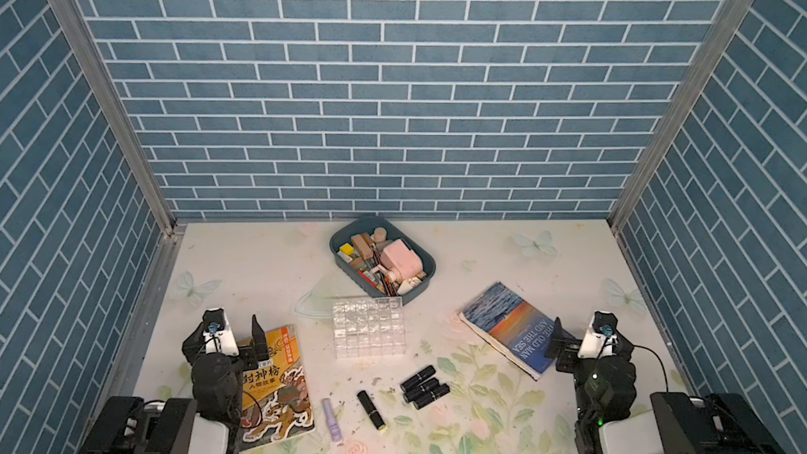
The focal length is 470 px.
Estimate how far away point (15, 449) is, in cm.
73.7
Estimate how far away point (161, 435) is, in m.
0.48
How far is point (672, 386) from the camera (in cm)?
95.5
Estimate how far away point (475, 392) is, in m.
0.94
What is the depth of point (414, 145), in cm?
108.9
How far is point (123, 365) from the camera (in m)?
1.02
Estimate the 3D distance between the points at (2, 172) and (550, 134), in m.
1.04
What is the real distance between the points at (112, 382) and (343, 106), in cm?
76.6
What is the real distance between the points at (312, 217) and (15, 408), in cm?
75.0
